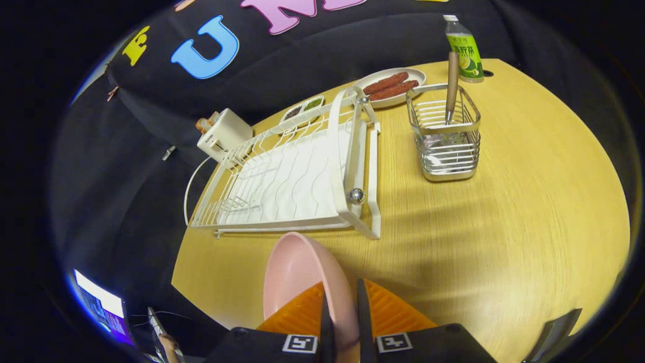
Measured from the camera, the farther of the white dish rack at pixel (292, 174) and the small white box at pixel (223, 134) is the small white box.
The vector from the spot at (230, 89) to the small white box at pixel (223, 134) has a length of 32.5 centimeters.
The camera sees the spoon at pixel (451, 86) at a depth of 17.7 centimeters.
